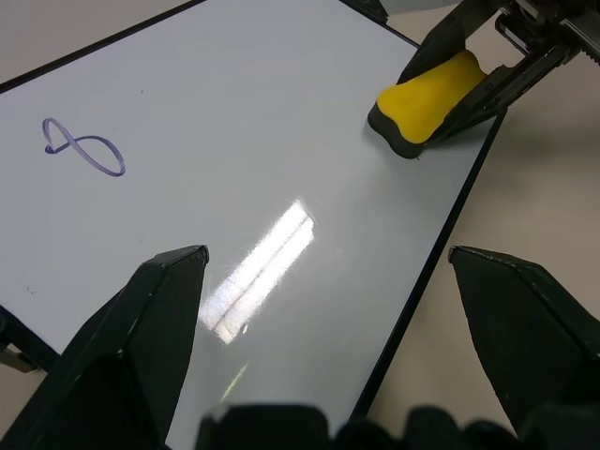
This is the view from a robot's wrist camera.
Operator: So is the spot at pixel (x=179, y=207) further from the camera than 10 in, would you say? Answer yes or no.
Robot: no
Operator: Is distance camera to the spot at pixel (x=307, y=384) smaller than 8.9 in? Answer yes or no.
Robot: yes
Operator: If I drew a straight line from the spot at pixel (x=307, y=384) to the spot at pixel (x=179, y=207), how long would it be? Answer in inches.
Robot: 3.7 in
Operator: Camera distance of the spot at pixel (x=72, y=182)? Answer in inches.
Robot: 6.3 in
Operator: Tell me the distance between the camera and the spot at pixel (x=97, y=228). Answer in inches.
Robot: 6.0 in
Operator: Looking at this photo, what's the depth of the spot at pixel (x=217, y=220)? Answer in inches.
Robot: 6.6 in
